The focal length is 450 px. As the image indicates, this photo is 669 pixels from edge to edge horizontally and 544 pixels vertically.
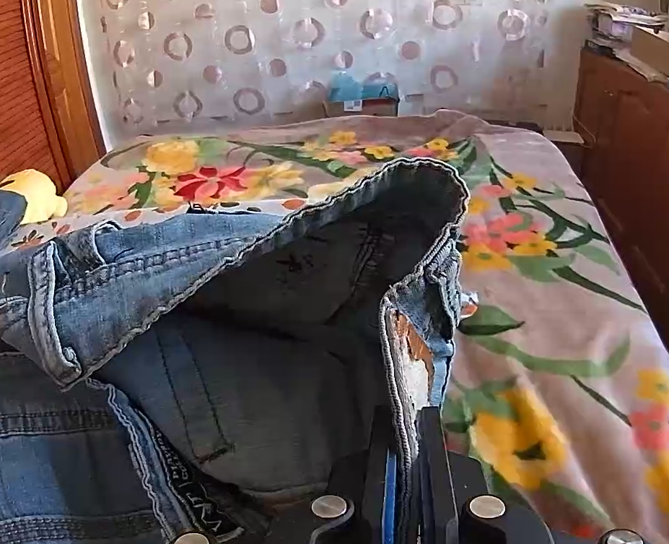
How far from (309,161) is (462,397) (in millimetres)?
808

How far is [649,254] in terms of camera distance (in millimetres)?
1249

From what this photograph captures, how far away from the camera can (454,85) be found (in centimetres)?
183.6

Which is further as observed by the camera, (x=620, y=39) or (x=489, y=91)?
(x=489, y=91)

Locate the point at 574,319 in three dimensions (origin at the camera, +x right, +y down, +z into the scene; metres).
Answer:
(0.375, 0.071, 0.624)

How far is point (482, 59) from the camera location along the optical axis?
5.708ft

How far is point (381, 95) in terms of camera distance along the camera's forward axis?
71.38 inches

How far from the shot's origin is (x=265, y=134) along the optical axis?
1363 mm

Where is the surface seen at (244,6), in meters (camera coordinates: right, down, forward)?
(-0.448, -1.188, 1.731)

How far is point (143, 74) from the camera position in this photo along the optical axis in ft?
6.40

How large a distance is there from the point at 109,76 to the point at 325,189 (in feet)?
5.63

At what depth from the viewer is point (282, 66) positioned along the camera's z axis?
1.90 metres

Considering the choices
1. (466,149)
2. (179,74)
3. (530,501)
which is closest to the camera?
(530,501)

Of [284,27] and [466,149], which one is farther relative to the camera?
[284,27]

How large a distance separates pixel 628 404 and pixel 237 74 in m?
2.02

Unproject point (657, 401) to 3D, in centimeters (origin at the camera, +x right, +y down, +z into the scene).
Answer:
(43.6, 17.2, 47.2)

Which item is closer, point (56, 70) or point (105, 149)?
point (56, 70)

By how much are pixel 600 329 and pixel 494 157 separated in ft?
2.14

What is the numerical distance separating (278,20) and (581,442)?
1.96 m

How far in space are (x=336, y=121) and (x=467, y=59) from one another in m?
0.83

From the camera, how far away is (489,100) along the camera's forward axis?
6.027ft

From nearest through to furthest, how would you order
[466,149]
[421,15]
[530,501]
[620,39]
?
[530,501], [466,149], [620,39], [421,15]

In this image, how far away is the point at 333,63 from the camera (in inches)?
73.86
